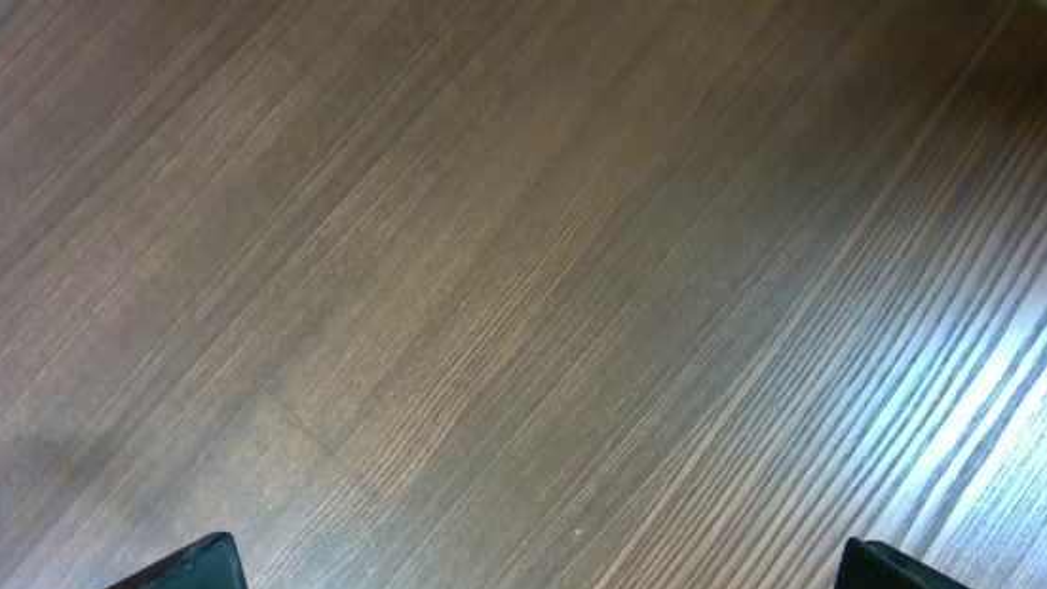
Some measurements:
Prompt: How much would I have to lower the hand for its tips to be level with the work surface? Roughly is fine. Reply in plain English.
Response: The tips are 11in up.

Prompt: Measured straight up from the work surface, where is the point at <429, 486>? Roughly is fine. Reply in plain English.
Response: It's 0in up.

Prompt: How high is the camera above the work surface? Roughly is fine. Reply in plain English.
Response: The camera is at 14in.

